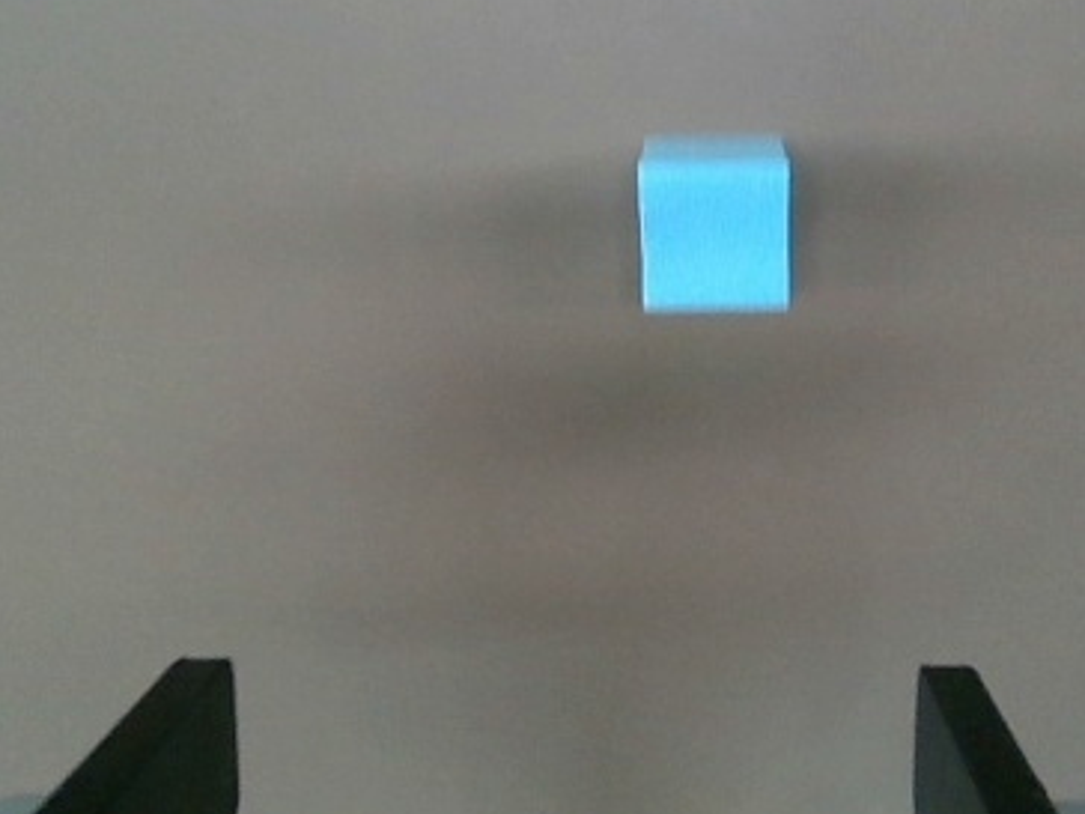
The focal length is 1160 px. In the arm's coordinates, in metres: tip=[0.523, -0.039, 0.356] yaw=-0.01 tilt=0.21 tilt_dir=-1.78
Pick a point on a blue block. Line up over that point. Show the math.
Blue block: at (713, 192)
Spot straight below the gripper: (658, 182)
Offset right in the picture ≈ 0.022 m
Offset up in the picture ≈ -0.004 m
Picture right, in the arm's axes = (cos(yaw), sin(yaw)) = (cos(-0.01), sin(-0.01)) = (1.000, -0.010)
Picture up, in the arm's axes = (-sin(yaw), cos(yaw)) = (0.010, 1.000)
Move = offset right * picture right + offset up * picture up = 0.022 * (1.000, -0.010) + (-0.004) * (0.010, 1.000) = (0.022, -0.004) m
Goal = tip + move = (0.523, -0.039) + (0.022, -0.004) = (0.545, -0.043) m
Distance to move = sqrt(0.022^2 + (-0.004)^2) = 0.022 m
Already lined up (within 0.02 m)? 0.022 >= 0.02, so no
